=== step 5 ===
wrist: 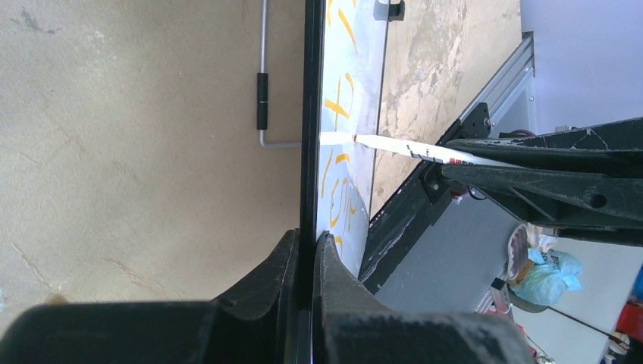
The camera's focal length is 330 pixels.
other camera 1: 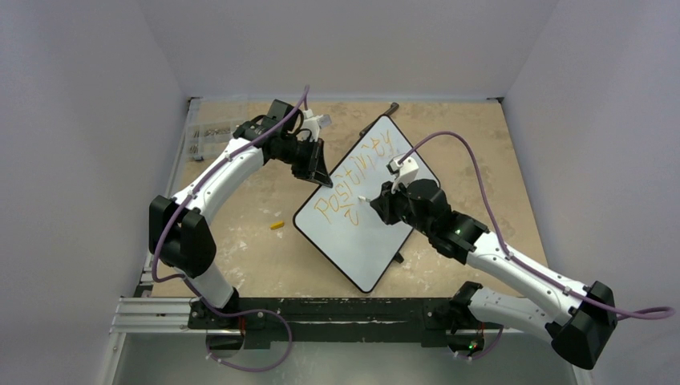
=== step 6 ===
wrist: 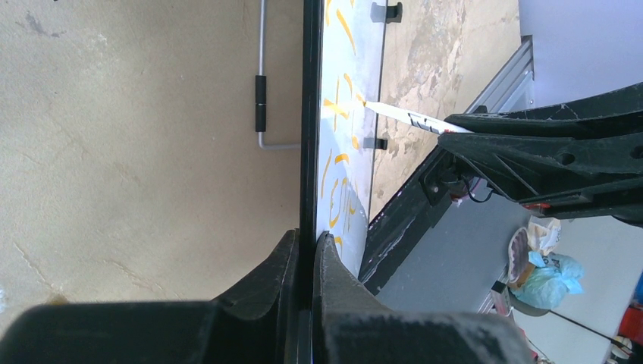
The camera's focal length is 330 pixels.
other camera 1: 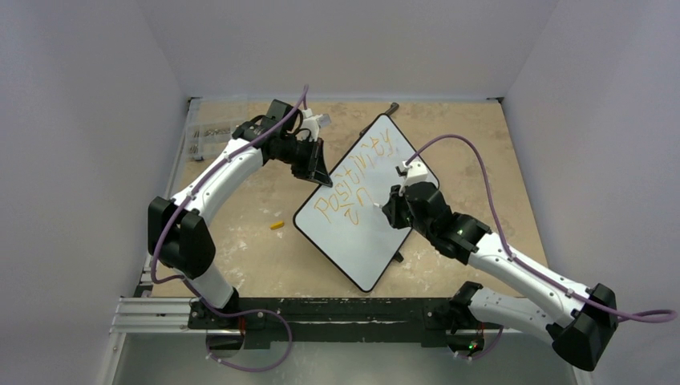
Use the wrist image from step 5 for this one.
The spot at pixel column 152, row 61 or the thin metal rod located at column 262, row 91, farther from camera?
the thin metal rod located at column 262, row 91
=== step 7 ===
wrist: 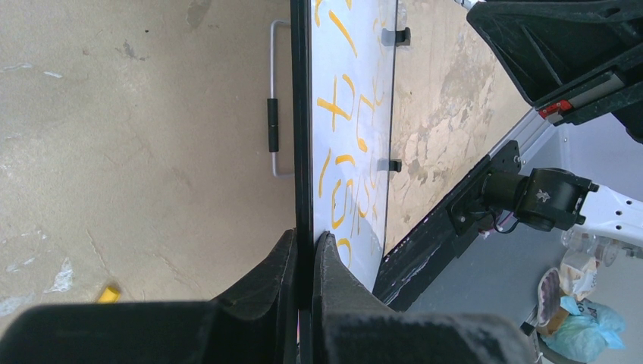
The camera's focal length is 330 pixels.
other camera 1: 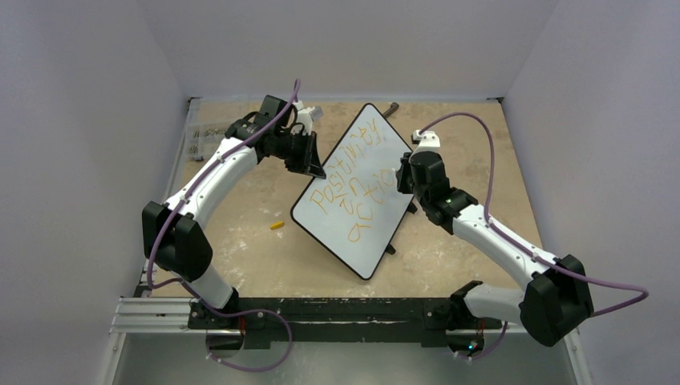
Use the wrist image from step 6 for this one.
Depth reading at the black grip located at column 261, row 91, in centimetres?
31.5 cm
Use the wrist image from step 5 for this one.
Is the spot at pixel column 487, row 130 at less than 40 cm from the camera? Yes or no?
no
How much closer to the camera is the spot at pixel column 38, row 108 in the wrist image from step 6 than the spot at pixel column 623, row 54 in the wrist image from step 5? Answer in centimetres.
34.7 cm
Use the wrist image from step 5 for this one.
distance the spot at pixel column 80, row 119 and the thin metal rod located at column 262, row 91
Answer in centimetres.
14.8 cm
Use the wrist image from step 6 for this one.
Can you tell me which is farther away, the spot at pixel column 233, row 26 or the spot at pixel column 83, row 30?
the spot at pixel column 233, row 26
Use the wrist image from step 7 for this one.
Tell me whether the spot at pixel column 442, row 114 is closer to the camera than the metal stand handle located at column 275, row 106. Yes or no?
no
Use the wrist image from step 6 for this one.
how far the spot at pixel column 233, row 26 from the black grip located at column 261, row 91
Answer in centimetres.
6.0 cm
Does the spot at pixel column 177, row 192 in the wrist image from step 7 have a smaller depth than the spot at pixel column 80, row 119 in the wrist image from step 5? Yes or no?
no
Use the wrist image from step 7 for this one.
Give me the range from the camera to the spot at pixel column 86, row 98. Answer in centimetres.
24.4 cm
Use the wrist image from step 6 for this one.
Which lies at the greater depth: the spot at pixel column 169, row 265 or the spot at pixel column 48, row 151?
the spot at pixel column 169, row 265
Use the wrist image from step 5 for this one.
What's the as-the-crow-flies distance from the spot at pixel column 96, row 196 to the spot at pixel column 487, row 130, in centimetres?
60.5 cm
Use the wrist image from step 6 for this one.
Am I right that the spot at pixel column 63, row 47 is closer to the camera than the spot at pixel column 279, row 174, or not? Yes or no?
yes
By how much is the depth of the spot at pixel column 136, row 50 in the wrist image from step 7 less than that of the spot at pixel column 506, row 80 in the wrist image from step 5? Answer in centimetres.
36.2 cm
